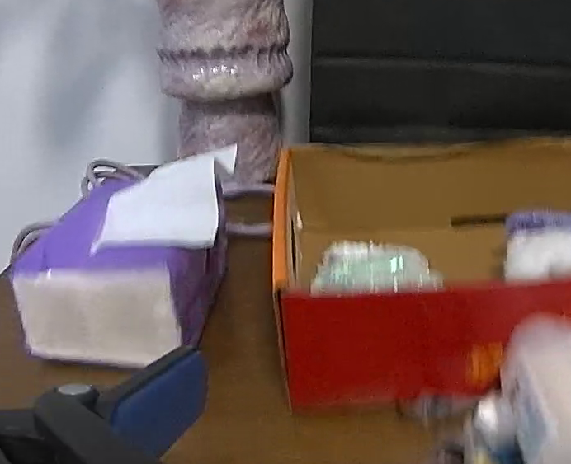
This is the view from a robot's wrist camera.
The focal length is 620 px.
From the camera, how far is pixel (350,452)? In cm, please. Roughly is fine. 27 centimeters
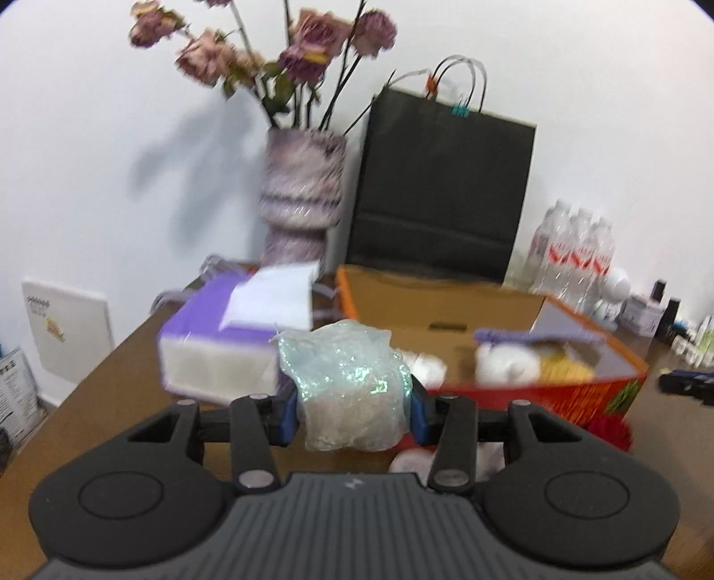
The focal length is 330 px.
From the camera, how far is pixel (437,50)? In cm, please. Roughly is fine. 47 centimeters
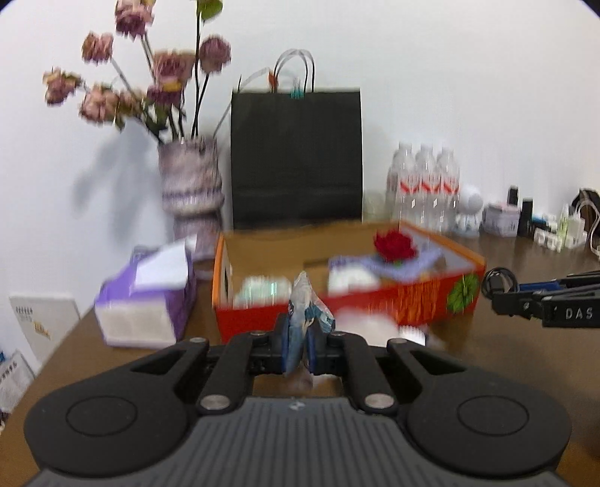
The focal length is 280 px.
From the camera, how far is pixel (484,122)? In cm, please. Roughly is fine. 62 centimeters
